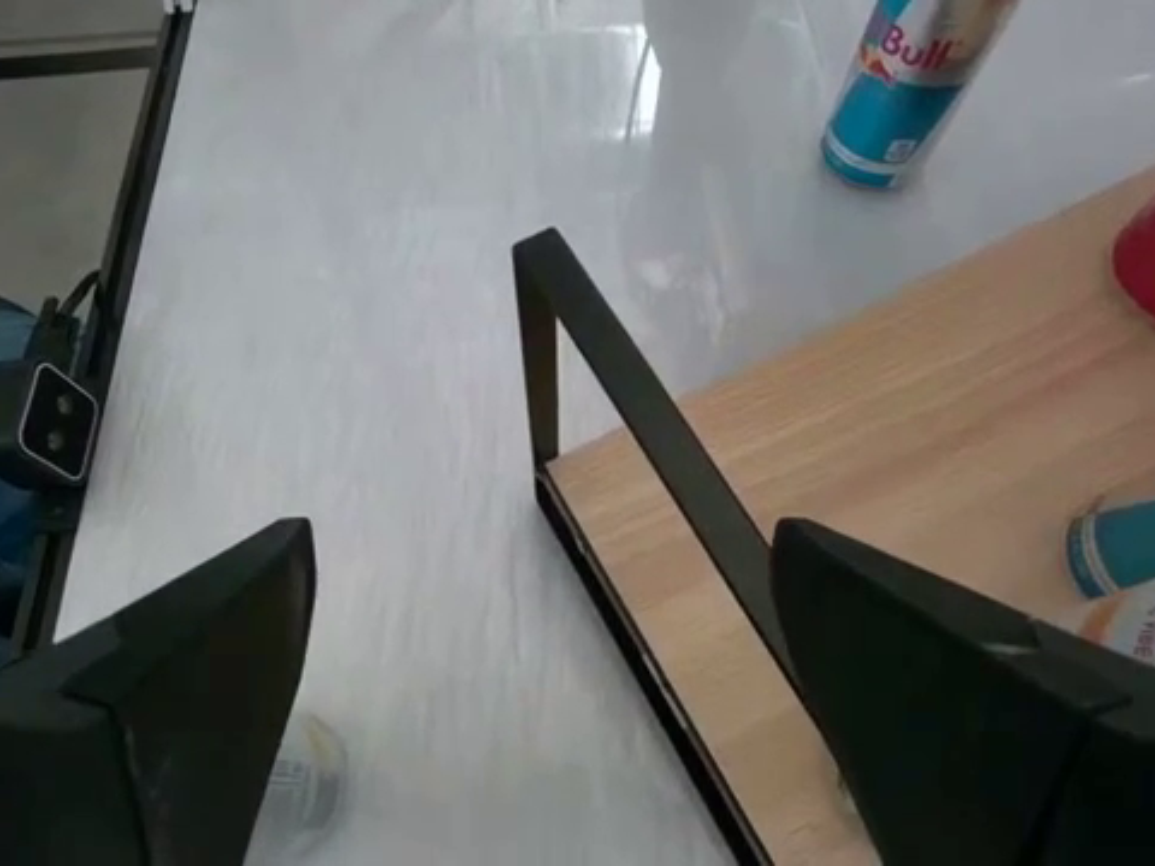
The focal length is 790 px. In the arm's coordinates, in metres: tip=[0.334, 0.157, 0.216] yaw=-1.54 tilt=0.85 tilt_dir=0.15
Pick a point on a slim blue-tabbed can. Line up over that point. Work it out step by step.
Slim blue-tabbed can: at (925, 44)
Where the gripper would land: (578, 740)
Offset right in the image ~ 0.161 m
Offset up in the image ~ 0.262 m
Image right, in the arm's axes = (cos(yaw), sin(yaw)) = (cos(-1.54), sin(-1.54)) = (0.031, -1.000)
Image up, in the arm's axes = (-sin(yaw), cos(yaw)) = (1.000, 0.031)
Move = offset right * image right + offset up * image up = 0.161 * (0.031, -1.000) + 0.262 * (1.000, 0.031) = (0.267, -0.153) m
Goal = tip + move = (0.334, 0.157) + (0.267, -0.153) = (0.601, 0.004) m
Distance to move = sqrt(0.267**2 + (-0.153)**2) = 0.308 m
Lined up before the move (within 0.02 m)? 0.308 >= 0.02, so no
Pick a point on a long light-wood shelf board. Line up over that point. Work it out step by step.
Long light-wood shelf board: at (946, 422)
Where the gripper would land: (578, 740)
Offset right in the image ~ 0.142 m
Offset up in the image ~ 0.103 m
Image right, in the arm's axes = (cos(yaw), sin(yaw)) = (cos(-1.54), sin(-1.54)) = (0.031, -1.000)
Image up, in the arm's axes = (-sin(yaw), cos(yaw)) = (1.000, 0.031)
Move = offset right * image right + offset up * image up = 0.142 * (0.031, -1.000) + 0.103 * (1.000, 0.031) = (0.107, -0.139) m
Goal = tip + move = (0.334, 0.157) + (0.107, -0.139) = (0.441, 0.018) m
Distance to move = sqrt(0.107**2 + (-0.139)**2) = 0.175 m
Lined up before the move (within 0.02 m)? 0.175 >= 0.02, so no
